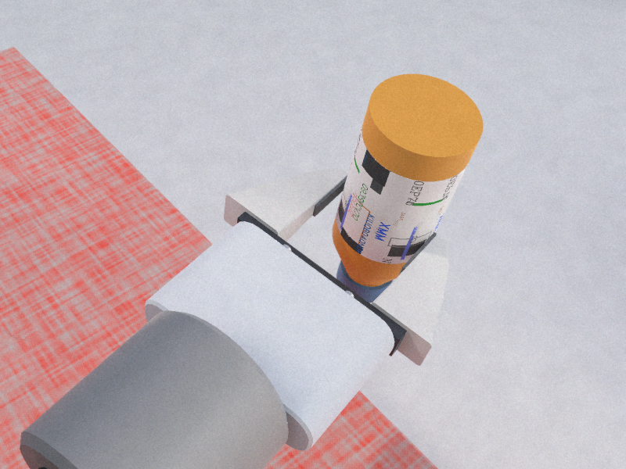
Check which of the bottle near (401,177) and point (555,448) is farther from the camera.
Point (555,448)
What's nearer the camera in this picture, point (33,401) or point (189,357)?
Point (189,357)
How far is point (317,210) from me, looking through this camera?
Approximately 35.1 cm
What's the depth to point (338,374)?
Approximately 28.7 cm
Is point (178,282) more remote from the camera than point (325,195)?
Nope
